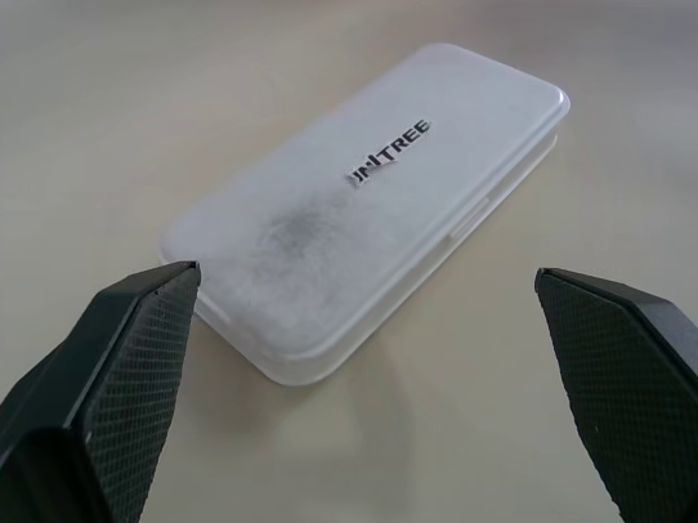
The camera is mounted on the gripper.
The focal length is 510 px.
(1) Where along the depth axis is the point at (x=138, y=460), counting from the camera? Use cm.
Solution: 7.1
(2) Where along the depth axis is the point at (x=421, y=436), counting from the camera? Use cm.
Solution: 15.9
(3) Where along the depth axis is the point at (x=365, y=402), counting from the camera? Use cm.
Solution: 16.9
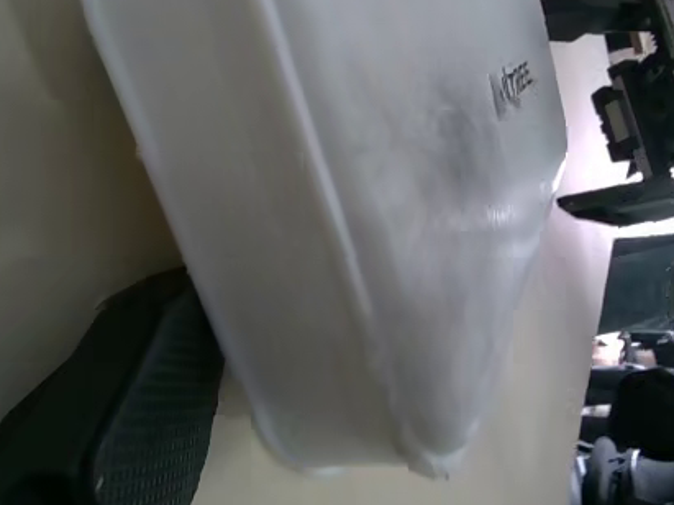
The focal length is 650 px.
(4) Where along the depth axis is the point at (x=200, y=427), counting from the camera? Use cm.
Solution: 8.2
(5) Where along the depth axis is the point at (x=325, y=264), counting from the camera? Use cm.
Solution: 7.1
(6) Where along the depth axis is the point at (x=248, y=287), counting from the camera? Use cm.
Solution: 7.6
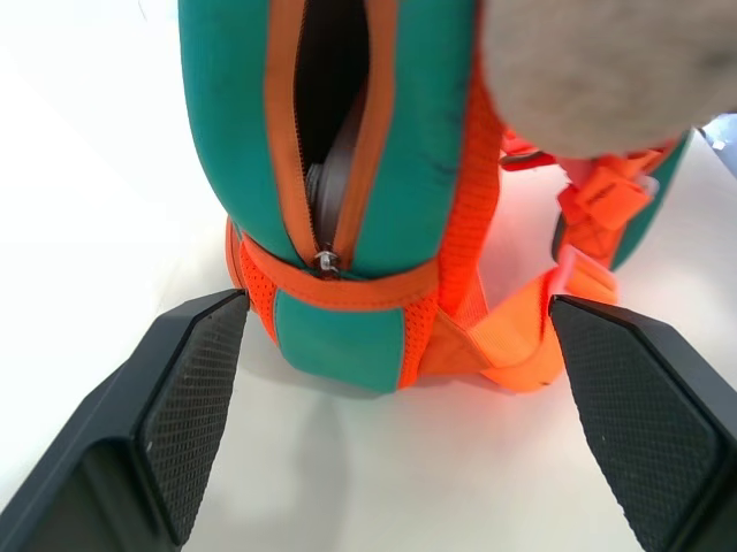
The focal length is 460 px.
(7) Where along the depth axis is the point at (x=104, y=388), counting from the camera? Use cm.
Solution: 6.2
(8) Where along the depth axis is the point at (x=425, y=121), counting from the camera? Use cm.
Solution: 8.9
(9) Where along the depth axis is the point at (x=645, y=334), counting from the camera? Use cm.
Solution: 7.5
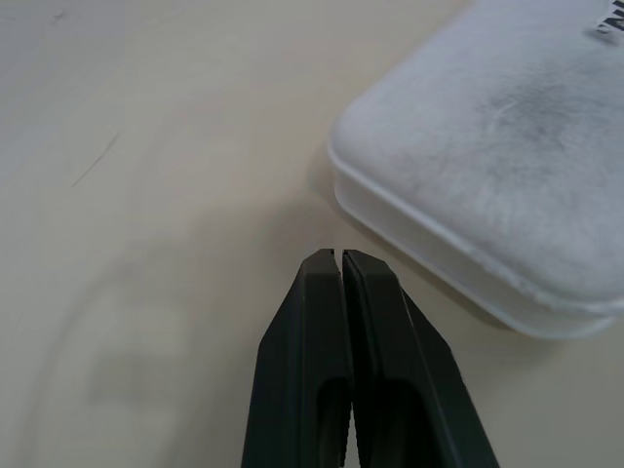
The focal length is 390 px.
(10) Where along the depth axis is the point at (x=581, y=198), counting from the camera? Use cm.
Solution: 8.6
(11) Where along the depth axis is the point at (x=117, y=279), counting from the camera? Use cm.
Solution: 13.6
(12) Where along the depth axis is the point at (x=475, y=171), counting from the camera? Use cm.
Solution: 9.2
